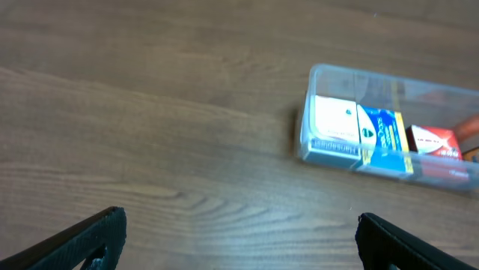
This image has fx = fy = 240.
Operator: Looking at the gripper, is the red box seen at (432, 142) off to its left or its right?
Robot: Right
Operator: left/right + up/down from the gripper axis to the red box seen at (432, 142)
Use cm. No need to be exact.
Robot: Right by 32 cm, then down by 11 cm
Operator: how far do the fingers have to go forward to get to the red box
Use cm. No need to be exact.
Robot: 28 cm
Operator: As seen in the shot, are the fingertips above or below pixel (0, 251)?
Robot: Above
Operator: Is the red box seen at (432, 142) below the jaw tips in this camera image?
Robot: No
